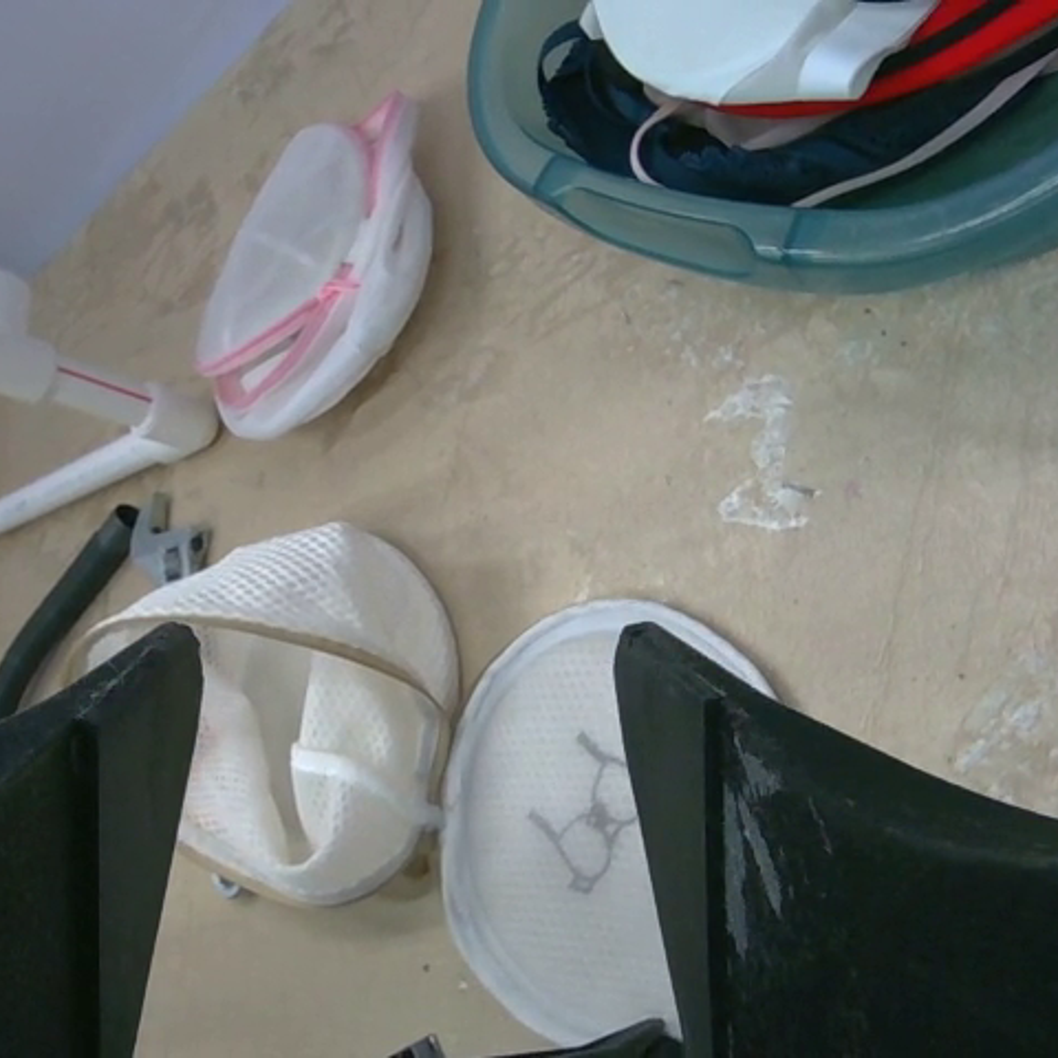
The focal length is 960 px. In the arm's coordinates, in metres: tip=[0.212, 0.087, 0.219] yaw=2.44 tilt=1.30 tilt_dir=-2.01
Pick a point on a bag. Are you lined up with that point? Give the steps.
Bag: at (400, 664)
Going straight down, the gripper lands at: (891, 737)
Gap right in the image ~ -0.170 m
Gap up in the image ~ 0.038 m
Image right, in the arm's axes = (cos(yaw), sin(yaw)) = (cos(2.44), sin(2.44)) = (-0.764, 0.645)
Image up, in the arm's axes = (-sin(yaw), cos(yaw)) = (-0.645, -0.764)
Move = gap right * image right + gap up * image up = -0.170 * (-0.764, 0.645) + 0.038 * (-0.645, -0.764) = (0.105, -0.139) m
New position = tip + move = (0.212, 0.087) + (0.105, -0.139) = (0.317, -0.052) m
Distance to move = sqrt(0.105**2 + (-0.139)**2) = 0.174 m
Lined up (within 0.02 m)? 0.174 >= 0.02, so no
